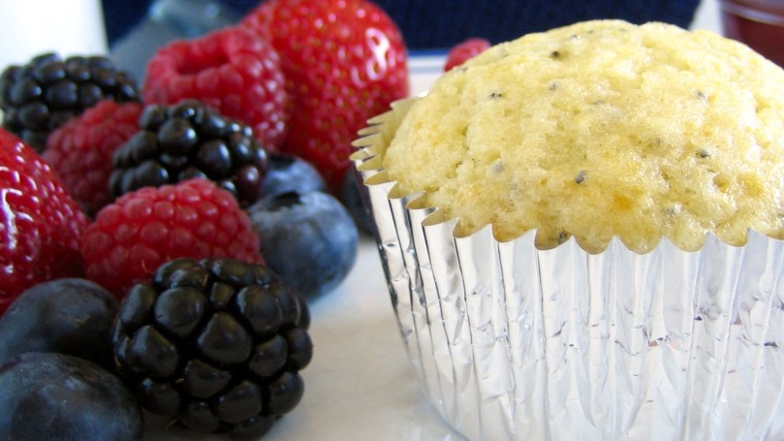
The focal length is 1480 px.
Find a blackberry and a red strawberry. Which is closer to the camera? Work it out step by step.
Blackberry: pixel (214, 346), depth ≈ 18.2 cm
Red strawberry: pixel (332, 69), depth ≈ 26.1 cm
Comparison: 18.2 < 26.1
Answer: blackberry
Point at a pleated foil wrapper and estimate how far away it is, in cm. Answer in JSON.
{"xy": [623, 330], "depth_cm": 17.4}
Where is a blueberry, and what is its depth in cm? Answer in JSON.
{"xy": [59, 420], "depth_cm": 17.3}
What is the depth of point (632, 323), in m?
0.173
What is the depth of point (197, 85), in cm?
24.2
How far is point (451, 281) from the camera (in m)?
0.182
